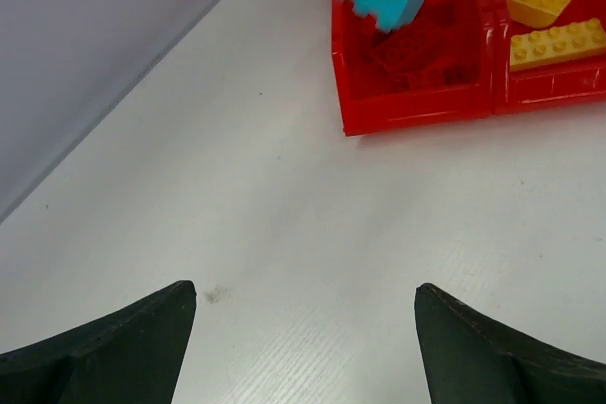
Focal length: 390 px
Please identify which of the yellow lego at pixel (560,42) and the tray at pixel (420,109) is closest to the gripper fingertips.
The tray.
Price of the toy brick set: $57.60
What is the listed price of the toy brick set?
The toy brick set is listed at $57.60.
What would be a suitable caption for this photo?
A robot gripper hovers over a pale surface near red bins of toy bricks.
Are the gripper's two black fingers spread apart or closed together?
The two fingers are spread apart.
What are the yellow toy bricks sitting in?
A red plastic bin
